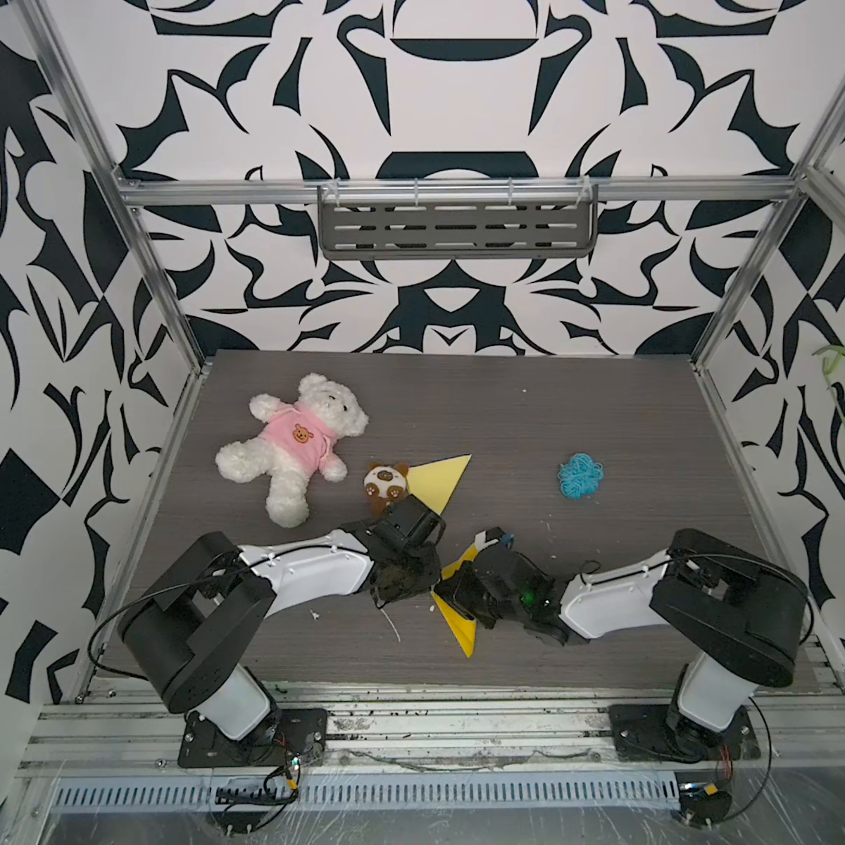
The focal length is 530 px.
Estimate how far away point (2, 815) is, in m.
0.702
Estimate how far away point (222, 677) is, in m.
0.465
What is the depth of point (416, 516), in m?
0.715
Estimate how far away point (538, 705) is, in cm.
78.7
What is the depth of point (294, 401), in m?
1.036
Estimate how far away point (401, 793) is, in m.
0.714
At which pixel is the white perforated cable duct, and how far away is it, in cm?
(65, 794), 71.1 cm
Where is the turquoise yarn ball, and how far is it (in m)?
(579, 477), 0.999 m
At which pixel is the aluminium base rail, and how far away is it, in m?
(373, 732), 0.763 m
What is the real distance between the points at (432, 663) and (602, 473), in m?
0.472
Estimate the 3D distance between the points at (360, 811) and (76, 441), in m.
0.695
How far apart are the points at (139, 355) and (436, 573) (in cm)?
72.4
